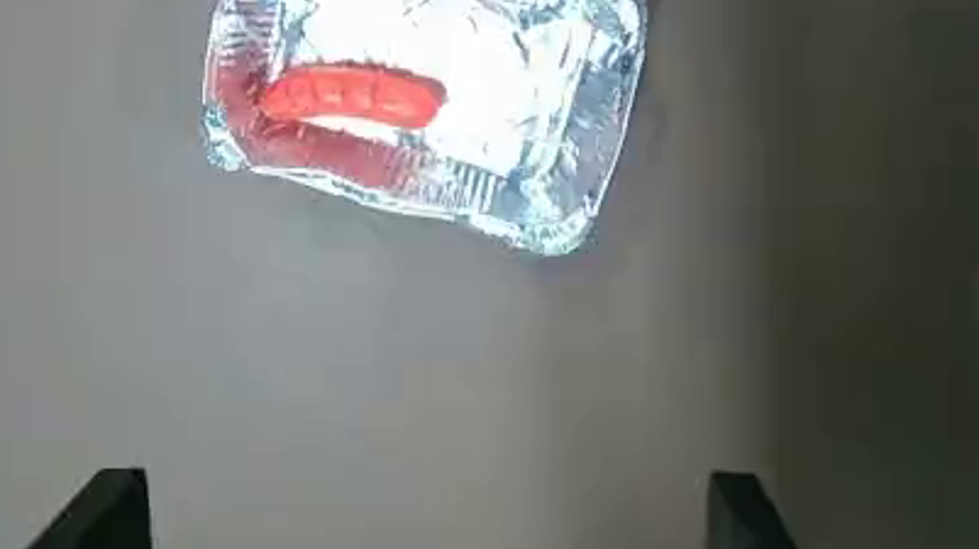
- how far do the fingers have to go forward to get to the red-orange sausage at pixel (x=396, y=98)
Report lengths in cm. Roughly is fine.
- 38 cm
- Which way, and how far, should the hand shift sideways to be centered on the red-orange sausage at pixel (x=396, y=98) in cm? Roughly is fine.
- left: 5 cm
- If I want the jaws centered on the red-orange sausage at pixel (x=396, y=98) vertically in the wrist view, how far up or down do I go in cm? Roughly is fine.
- up: 5 cm
